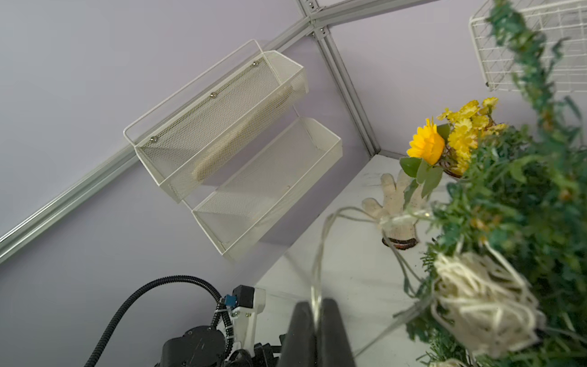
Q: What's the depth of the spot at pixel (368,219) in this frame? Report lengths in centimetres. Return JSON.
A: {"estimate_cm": 69.4}
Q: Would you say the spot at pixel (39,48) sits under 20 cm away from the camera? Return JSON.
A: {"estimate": false}
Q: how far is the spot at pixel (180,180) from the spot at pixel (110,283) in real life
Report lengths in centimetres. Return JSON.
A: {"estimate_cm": 28.1}
